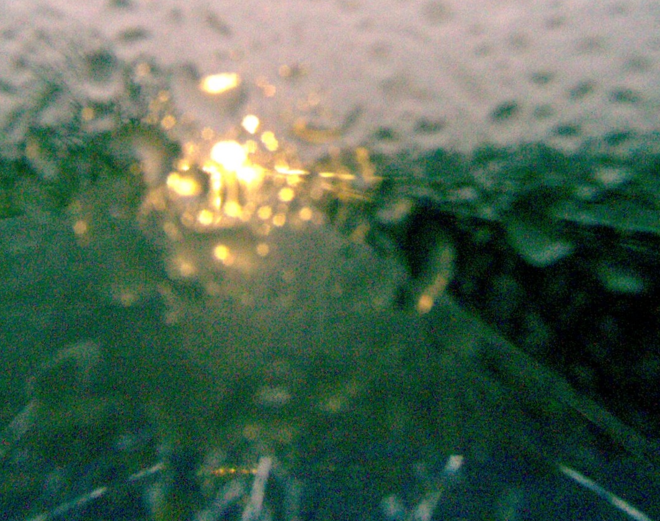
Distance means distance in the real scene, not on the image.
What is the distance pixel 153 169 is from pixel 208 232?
168ft

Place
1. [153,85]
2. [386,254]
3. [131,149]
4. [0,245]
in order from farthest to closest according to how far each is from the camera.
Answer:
[131,149], [153,85], [0,245], [386,254]

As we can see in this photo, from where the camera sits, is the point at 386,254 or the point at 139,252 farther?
the point at 139,252

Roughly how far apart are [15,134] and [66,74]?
708cm

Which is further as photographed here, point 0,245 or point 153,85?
point 153,85

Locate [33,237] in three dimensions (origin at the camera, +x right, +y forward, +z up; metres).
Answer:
(-8.19, 14.75, 0.60)

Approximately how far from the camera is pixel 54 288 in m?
8.11

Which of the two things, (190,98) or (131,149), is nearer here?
(190,98)

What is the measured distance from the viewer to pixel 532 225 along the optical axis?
351 inches

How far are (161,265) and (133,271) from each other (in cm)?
68

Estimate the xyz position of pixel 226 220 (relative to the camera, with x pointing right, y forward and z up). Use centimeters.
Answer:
(-348, 1809, 132)

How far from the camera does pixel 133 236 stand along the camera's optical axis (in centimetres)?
1420

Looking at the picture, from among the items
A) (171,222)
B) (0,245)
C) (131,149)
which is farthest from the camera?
(131,149)

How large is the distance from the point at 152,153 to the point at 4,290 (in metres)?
56.8

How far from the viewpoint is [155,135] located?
2433 inches

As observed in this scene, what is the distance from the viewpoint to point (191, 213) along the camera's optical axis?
20.8 meters

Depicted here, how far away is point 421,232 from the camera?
44.6ft

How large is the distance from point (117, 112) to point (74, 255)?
157ft

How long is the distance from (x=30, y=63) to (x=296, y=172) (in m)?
27.4

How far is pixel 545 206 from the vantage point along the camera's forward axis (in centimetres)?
719

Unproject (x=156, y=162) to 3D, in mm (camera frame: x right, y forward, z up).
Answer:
(-20282, 62235, 11267)

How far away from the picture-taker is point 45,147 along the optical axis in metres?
51.2

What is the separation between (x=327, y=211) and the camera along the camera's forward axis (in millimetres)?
20261
